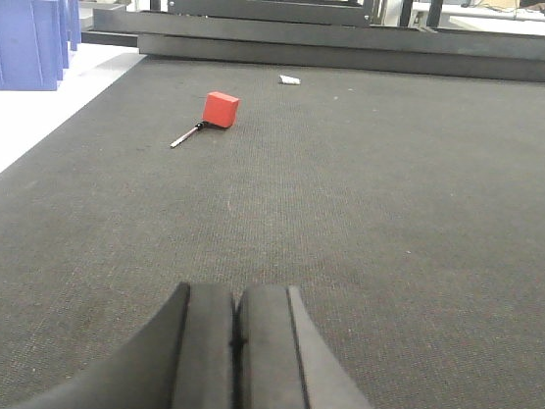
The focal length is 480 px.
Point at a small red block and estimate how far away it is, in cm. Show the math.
Location: (220, 112)
Opposite edges: (205, 105), (236, 113)
Apparent span = sqrt((236 - 205)^2 + (113 - 105)^2) = 32 px
Actual span ≈ 4.3 cm
Distance from the camera = focal length * actual span / apparent span = 480 * 4.3 / 32 = 64.5 cm
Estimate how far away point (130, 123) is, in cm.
64.3
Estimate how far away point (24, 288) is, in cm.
32.0
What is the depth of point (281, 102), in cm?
77.1
